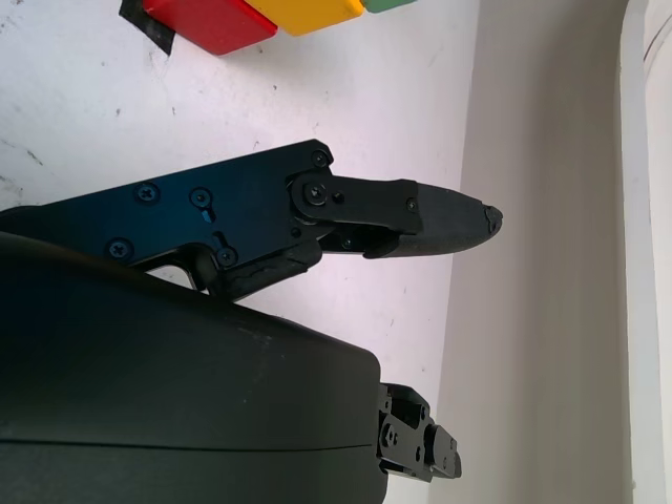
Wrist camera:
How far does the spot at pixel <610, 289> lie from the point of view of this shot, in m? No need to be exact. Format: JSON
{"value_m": 0.83}
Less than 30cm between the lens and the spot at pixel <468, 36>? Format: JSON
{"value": false}
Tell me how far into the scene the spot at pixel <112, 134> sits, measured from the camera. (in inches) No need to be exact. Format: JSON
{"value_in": 8}
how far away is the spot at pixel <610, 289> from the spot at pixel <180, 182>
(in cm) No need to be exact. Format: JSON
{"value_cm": 95}
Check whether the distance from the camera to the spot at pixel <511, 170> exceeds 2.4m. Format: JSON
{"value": false}
